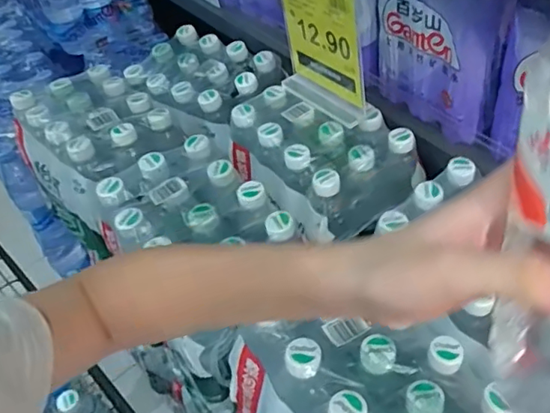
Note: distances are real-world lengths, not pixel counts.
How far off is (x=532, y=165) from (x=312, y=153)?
1.662ft

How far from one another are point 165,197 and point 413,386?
36.8 centimetres

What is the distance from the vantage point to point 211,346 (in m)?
0.611

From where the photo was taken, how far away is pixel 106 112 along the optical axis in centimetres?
84.7

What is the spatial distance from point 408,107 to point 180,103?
37.0cm

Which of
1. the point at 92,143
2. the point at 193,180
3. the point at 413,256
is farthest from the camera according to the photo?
the point at 92,143

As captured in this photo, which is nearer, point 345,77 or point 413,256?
point 413,256

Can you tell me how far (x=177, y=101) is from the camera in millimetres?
885

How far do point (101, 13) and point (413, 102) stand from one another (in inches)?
33.83

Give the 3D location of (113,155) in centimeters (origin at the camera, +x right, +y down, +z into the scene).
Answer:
(-23.2, -7.6, 82.0)

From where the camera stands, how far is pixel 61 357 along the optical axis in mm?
367

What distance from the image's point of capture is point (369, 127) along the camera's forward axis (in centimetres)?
72.0

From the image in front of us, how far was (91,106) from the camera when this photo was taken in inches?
34.18

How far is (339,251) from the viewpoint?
266 millimetres

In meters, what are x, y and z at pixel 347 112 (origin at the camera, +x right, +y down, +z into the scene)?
(0.099, -0.128, 0.719)

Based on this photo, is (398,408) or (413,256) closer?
(413,256)

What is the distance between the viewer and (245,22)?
3.458ft

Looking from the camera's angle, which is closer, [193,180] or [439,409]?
[439,409]

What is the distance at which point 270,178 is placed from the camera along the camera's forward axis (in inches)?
29.05

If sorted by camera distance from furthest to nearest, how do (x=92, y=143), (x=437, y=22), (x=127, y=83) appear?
(x=127, y=83) > (x=92, y=143) > (x=437, y=22)

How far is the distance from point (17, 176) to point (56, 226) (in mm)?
127

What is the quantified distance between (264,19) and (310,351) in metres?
0.695

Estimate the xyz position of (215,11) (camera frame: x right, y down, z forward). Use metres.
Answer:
(-0.119, -0.398, 1.099)
